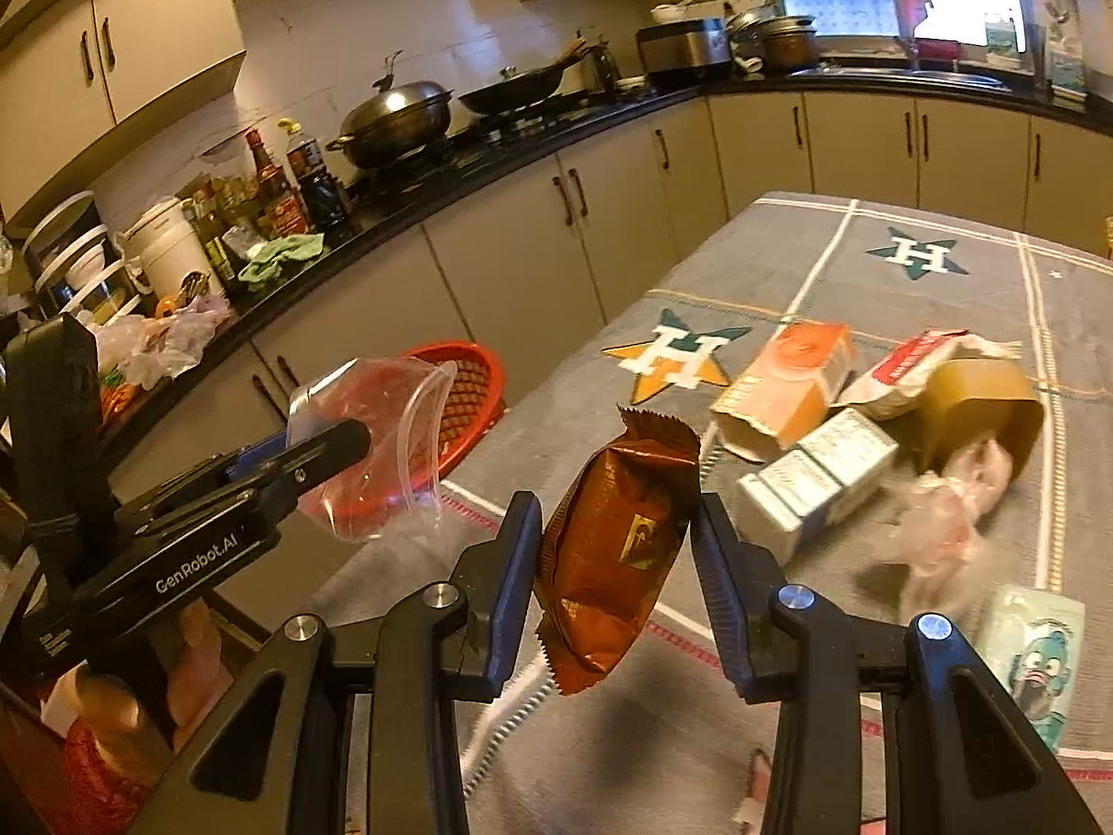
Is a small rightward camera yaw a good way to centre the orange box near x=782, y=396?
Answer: yes
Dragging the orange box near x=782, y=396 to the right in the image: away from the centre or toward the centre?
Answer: away from the centre
